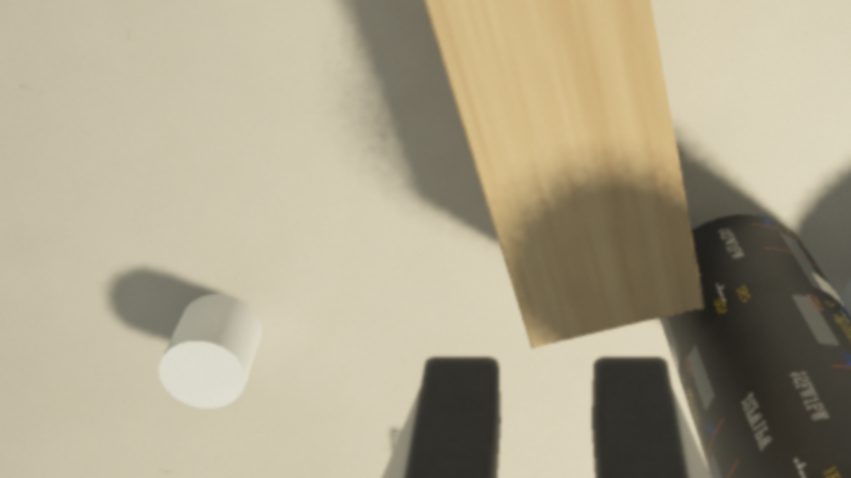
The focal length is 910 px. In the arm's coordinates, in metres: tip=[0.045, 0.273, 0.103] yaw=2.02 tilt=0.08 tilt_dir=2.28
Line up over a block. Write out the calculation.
Block: pixel (553, 75)
Going straight down, the gripper lands at: (510, 94)
Offset right in the picture ≈ 0.010 m
Offset up in the picture ≈ 0.004 m
Picture right, in the arm's axes = (cos(yaw), sin(yaw)) = (cos(2.02), sin(2.02)) = (-0.434, 0.901)
Picture up, in the arm's axes = (-sin(yaw), cos(yaw)) = (-0.901, -0.434)
Move = offset right × picture right + offset up × picture up = 0.010 × (-0.434, 0.901) + 0.004 × (-0.901, -0.434) = (-0.008, 0.007) m
Target = tip + move = (0.045, 0.273) + (-0.008, 0.007) = (0.037, 0.280) m
Distance to move = √((-0.008)² + 0.007²) = 0.011 m
Lined up before the move (within 0.02 m)? 0.011 < 0.02, so yes
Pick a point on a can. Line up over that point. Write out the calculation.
Can: pixel (822, 460)
Going straight down, the gripper lands at: (510, 94)
Offset right in the picture ≈ 0.063 m
Offset up in the picture ≈ -0.063 m
Picture right, in the arm's axes = (cos(yaw), sin(yaw)) = (cos(2.02), sin(2.02)) = (-0.434, 0.901)
Picture up, in the arm's axes = (-sin(yaw), cos(yaw)) = (-0.901, -0.434)
Move = offset right × picture right + offset up × picture up = 0.063 × (-0.434, 0.901) + (-0.063) × (-0.901, -0.434) = (0.029, 0.084) m
Target = tip + move = (0.045, 0.273) + (0.029, 0.084) = (0.074, 0.357) m
Distance to move = √(0.029² + 0.084²) = 0.089 m
Lined up before the move (within 0.02 m)? 0.089 ≥ 0.02, so no
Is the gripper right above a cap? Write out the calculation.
Cap: pixel (211, 351)
Going straight down, the gripper lands at: (510, 94)
Offset right in the picture ≈ -0.092 m
Offset up in the picture ≈ -0.088 m
Picture right, in the arm's axes = (cos(yaw), sin(yaw)) = (cos(2.02), sin(2.02)) = (-0.434, 0.901)
Picture up, in the arm's axes = (-sin(yaw), cos(yaw)) = (-0.901, -0.434)
Move = offset right × picture right + offset up × picture up = -0.092 × (-0.434, 0.901) + (-0.088) × (-0.901, -0.434) = (0.119, -0.045) m
Target = tip + move = (0.045, 0.273) + (0.119, -0.045) = (0.164, 0.228) m
Distance to move = √(0.119² + (-0.045)²) = 0.127 m
Lined up (within 0.02 m)? 0.127 ≥ 0.02, so no
